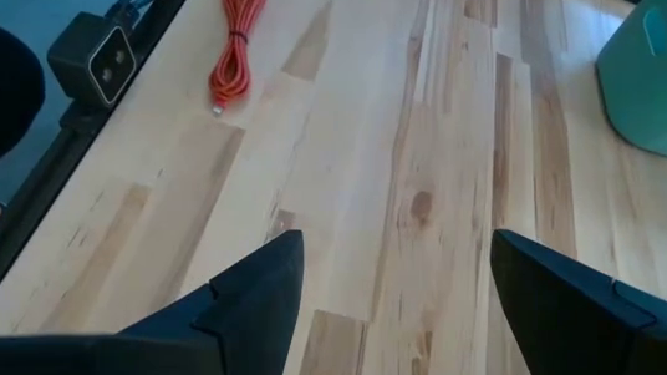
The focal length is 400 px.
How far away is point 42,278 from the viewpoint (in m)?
0.258

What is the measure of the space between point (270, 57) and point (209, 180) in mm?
132

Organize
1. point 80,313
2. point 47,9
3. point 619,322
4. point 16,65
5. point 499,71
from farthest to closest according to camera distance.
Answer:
point 47,9 > point 16,65 > point 499,71 > point 80,313 > point 619,322

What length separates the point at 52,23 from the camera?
4.068 ft

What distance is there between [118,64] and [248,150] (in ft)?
0.354

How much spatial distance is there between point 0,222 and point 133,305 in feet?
0.319

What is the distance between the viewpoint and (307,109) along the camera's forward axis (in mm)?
353

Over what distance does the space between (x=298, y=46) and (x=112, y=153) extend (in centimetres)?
18.4

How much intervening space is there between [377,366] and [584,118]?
355mm

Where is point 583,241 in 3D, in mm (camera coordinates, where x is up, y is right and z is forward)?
(-50, 233, 357)

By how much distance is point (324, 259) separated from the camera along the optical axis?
0.984 feet

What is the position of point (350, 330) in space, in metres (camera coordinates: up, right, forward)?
(-0.099, 0.012, 0.283)

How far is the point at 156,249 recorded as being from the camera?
0.278 meters

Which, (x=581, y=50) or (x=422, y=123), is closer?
(x=422, y=123)

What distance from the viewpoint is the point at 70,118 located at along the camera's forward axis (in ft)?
0.979

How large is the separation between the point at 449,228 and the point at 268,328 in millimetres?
277

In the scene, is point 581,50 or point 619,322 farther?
point 581,50

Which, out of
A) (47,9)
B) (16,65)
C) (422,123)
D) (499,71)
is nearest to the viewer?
(422,123)

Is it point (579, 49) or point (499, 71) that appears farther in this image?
point (579, 49)

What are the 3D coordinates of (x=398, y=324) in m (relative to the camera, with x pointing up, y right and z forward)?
(-0.099, 0.048, 0.291)

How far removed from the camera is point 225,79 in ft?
1.085

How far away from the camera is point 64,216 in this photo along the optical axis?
0.903 feet

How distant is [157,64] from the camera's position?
13.35 inches
